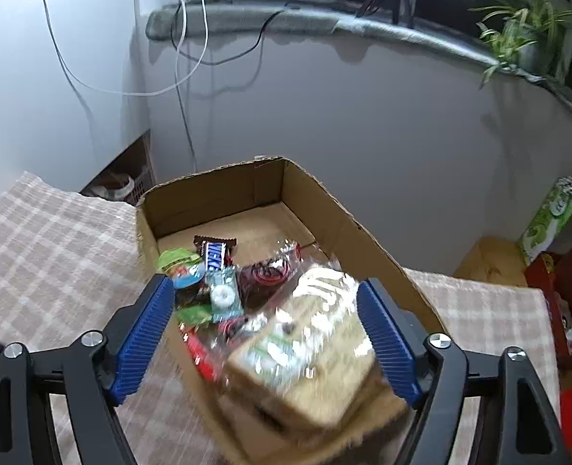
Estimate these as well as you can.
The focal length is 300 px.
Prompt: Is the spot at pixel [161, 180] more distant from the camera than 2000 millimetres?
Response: No

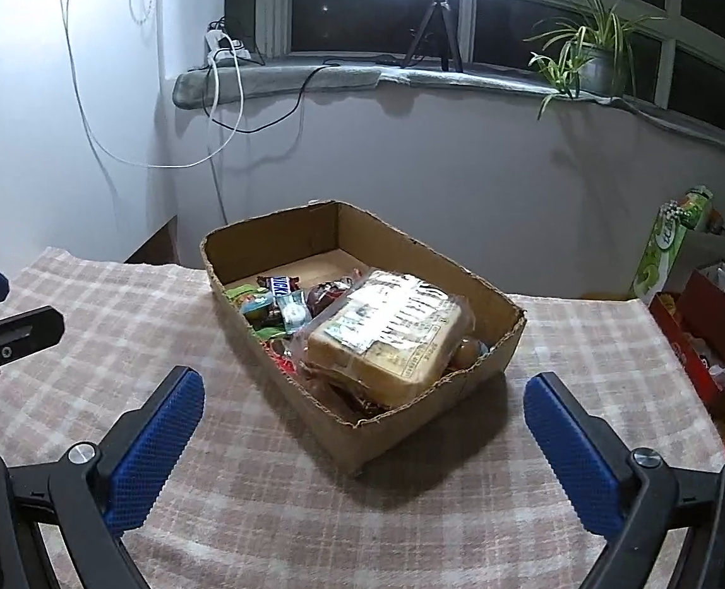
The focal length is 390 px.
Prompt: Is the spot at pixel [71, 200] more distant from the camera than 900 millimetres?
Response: No

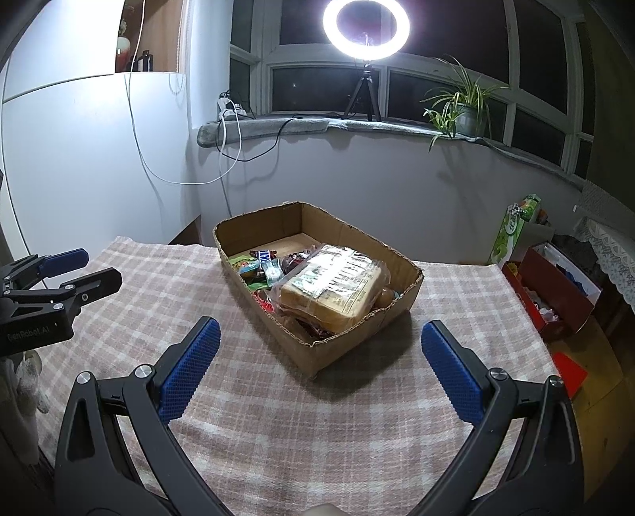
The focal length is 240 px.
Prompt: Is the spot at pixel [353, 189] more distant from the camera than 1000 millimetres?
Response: No

